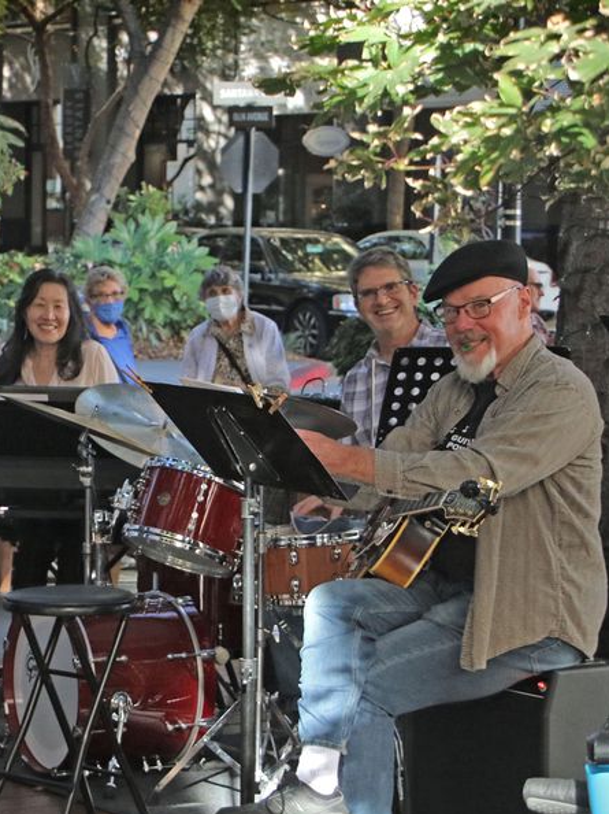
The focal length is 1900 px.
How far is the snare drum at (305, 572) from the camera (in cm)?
530.5
